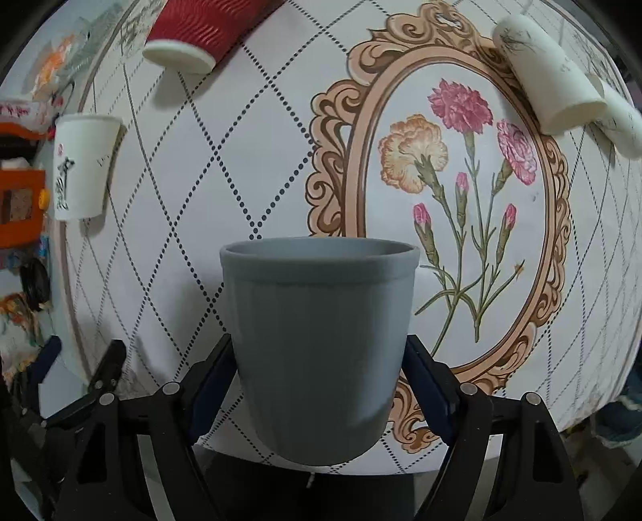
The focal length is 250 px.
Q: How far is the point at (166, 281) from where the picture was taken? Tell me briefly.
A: About 0.166 m from the camera.
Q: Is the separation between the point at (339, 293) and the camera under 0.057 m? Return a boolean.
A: False
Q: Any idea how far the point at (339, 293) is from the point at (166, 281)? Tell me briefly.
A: Around 0.156 m.
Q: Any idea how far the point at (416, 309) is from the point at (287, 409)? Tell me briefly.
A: Around 0.103 m.
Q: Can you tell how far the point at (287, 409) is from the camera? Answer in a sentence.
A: It's about 0.085 m away.
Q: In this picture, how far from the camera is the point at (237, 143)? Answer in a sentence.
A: I'd say 0.142 m.
